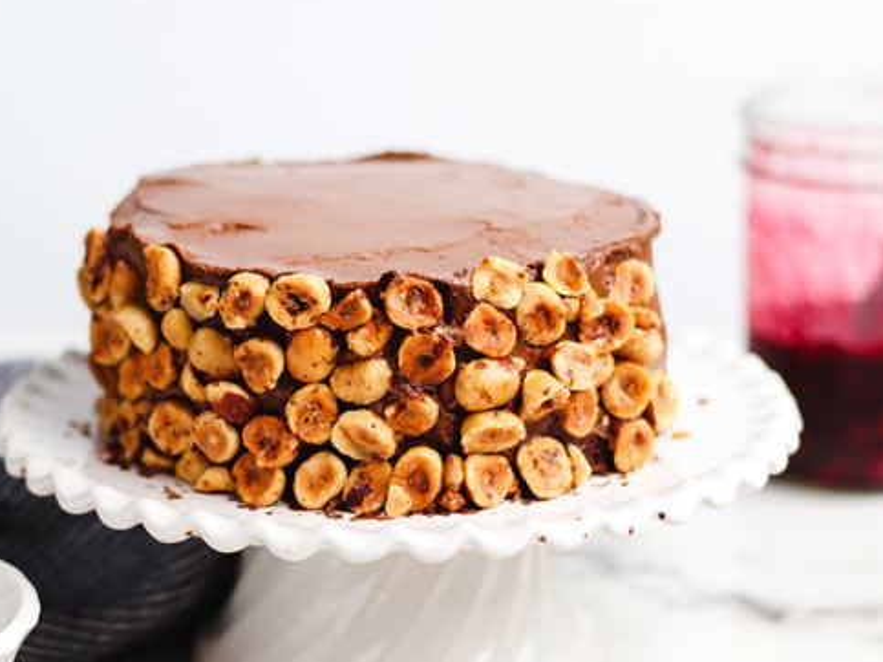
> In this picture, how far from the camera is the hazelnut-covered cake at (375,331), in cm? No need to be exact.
74 centimeters
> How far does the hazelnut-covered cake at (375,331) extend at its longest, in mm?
160 millimeters
